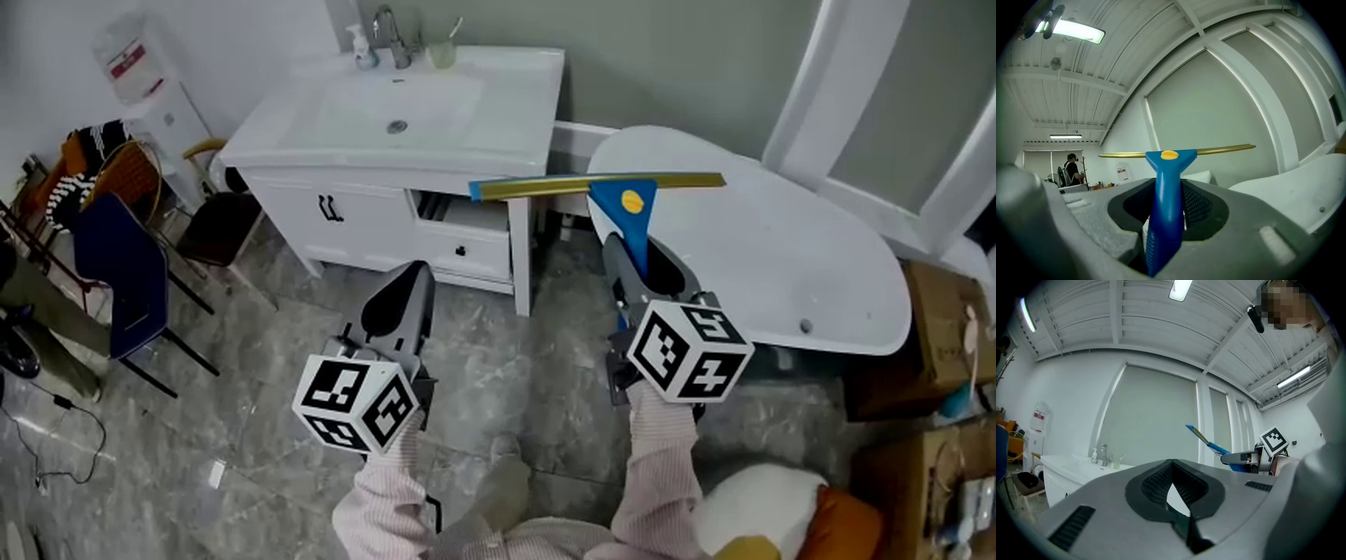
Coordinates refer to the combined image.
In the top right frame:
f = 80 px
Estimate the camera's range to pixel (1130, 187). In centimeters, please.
7.0cm
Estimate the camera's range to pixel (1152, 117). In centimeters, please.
160.5cm
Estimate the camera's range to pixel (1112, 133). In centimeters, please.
263.0cm
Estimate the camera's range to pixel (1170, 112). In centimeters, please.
135.8cm
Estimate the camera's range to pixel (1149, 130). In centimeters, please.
146.8cm
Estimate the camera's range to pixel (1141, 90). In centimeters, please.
158.8cm
